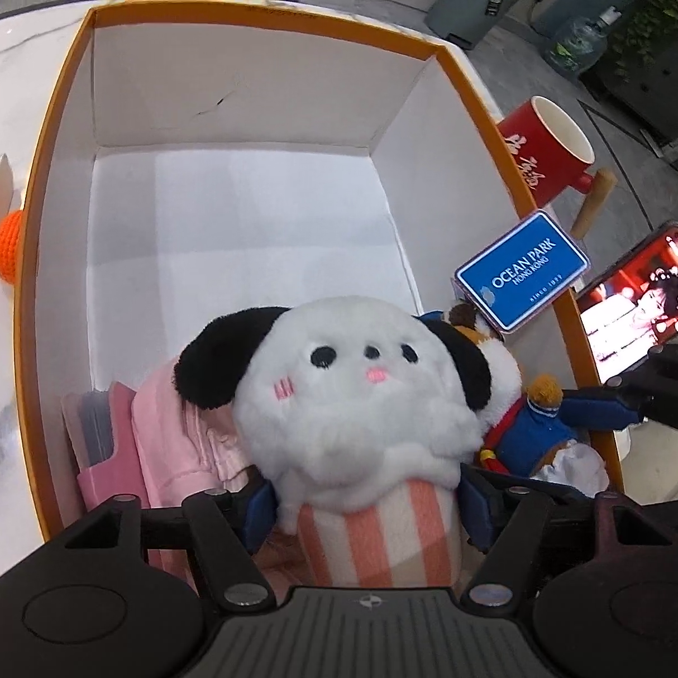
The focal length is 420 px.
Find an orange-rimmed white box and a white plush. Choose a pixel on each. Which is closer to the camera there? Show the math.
Orange-rimmed white box: at (227, 157), depth ≈ 24.3 cm
White plush: at (335, 434), depth ≈ 10.3 cm
Comparison: 10.3 < 24.3
Closer to the camera: white plush
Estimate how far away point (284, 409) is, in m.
0.11
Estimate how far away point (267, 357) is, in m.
0.12
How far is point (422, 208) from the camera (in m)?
0.27
